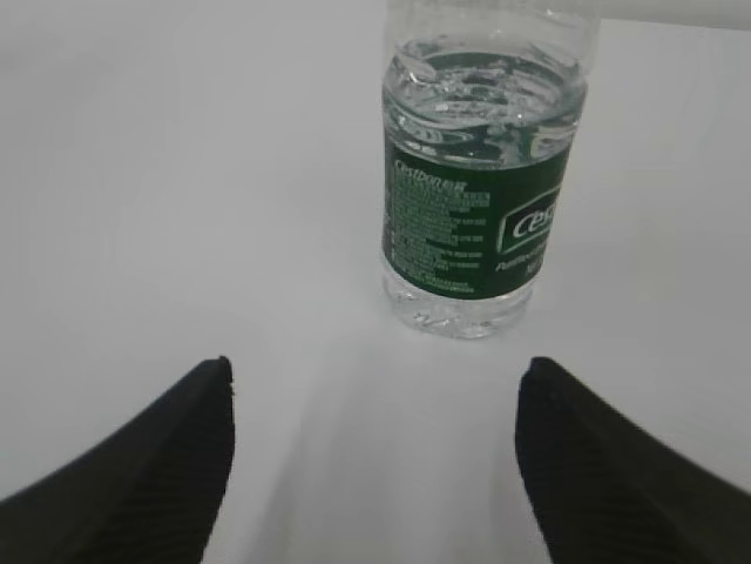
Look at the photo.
The gripper is lined up with the bottle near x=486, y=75 once it moves 0.03 meters to the right and 0.05 meters up.
In the pointing direction, the distance still to close between the jaws and the bottle is 0.06 meters.
